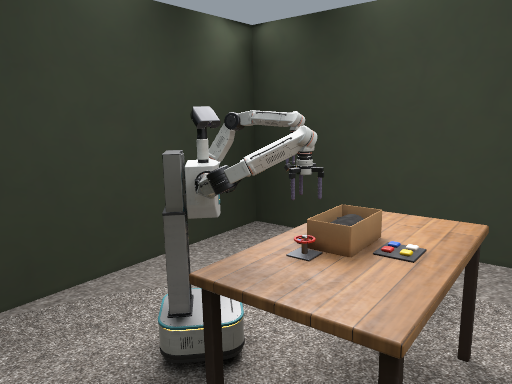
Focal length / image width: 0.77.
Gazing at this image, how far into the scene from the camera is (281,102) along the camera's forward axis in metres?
4.725

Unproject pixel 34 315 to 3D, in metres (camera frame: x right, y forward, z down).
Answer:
(-1.605, 2.878, 0.895)

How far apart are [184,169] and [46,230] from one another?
61.00 inches

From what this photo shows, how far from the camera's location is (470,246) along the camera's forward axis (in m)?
1.817

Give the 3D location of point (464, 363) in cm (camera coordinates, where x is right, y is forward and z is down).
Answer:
(116.7, 222.3, 96.0)

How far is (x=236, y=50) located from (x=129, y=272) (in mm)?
2749

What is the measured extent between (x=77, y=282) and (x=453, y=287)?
10.176 feet

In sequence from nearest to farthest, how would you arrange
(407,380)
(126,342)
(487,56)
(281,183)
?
(407,380) → (126,342) → (487,56) → (281,183)

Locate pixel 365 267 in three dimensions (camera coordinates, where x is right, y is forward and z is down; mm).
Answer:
(442, 1601, 304)

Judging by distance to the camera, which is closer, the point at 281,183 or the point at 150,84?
the point at 150,84

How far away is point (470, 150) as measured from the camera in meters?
3.568

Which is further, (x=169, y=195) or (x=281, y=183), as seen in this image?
(x=281, y=183)

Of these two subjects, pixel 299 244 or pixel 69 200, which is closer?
pixel 299 244

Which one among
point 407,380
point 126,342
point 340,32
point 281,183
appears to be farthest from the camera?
point 281,183

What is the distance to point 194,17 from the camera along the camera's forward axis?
4.086 m

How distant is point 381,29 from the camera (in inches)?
152.45

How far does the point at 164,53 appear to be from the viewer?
12.592ft

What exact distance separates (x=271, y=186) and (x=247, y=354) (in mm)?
2877

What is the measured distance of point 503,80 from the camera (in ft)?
10.920

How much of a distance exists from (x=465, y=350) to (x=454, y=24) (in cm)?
273.0

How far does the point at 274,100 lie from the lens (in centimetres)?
478.2

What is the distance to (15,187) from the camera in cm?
291.9

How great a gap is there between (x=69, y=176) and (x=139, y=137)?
75.1 cm
